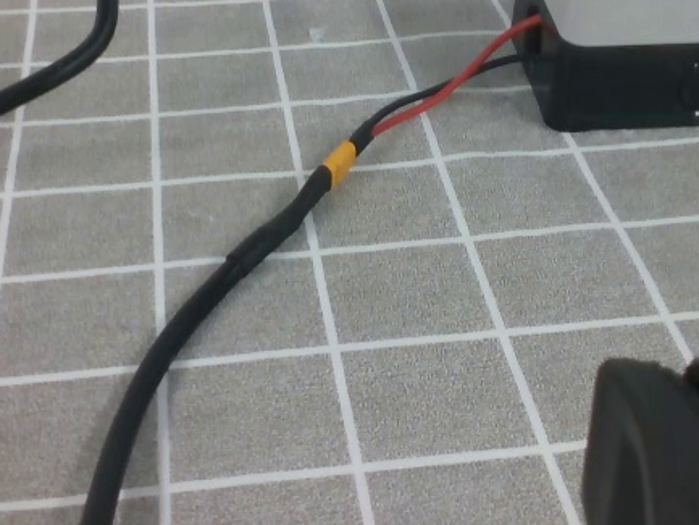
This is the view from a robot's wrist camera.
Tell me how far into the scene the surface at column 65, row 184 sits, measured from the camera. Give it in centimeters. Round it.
Estimated at 33 centimeters.

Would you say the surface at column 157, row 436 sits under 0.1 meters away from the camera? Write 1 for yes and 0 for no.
0

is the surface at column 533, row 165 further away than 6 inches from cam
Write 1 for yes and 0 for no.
1

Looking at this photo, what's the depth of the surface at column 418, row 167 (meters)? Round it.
Looks like 0.34 meters.

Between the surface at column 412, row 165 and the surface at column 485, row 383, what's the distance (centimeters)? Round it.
They're about 10 centimeters apart.

